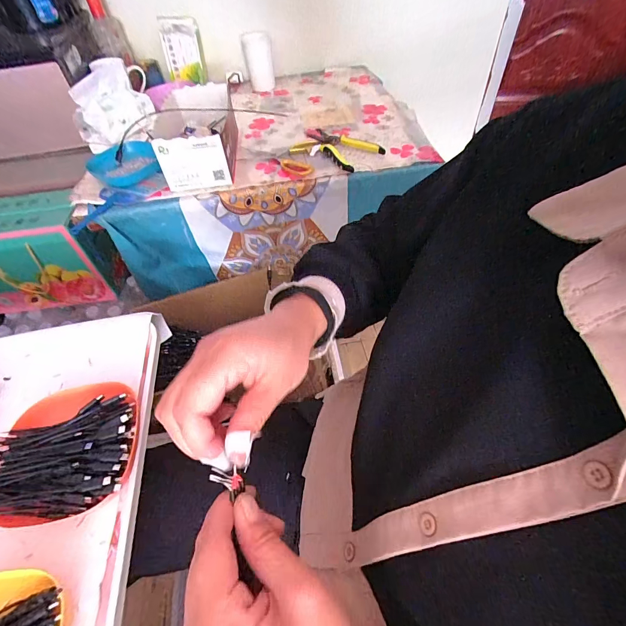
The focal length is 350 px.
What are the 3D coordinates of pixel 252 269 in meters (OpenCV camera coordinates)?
(-0.140, -0.100, 0.795)

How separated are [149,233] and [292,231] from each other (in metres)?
0.283

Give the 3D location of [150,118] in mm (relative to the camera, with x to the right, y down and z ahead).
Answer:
(-355, -426, 756)

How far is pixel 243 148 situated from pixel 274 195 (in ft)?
0.534

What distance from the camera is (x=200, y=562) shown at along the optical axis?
0.571 ft

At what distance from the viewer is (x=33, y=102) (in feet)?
2.255

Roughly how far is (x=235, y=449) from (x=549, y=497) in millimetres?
167

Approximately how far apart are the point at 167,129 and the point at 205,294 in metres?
0.348

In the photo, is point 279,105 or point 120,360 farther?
point 279,105

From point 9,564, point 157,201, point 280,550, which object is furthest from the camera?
point 157,201

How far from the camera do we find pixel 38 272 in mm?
810

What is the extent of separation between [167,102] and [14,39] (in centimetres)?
34.2

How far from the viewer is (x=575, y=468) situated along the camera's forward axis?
172 mm

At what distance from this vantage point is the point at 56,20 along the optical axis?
27.05 inches

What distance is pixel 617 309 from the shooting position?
14.2cm

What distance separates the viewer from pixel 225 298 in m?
0.840

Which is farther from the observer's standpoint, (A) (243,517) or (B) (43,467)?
(B) (43,467)

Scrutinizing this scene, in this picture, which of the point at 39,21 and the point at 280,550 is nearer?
the point at 280,550

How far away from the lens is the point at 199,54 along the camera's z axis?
92.8 centimetres

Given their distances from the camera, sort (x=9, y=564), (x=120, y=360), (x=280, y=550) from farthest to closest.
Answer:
(x=120, y=360)
(x=9, y=564)
(x=280, y=550)

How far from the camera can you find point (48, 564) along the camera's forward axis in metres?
0.316

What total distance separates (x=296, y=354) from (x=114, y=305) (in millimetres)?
829

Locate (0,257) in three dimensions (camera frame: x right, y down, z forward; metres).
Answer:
(-0.693, -0.124, 0.768)
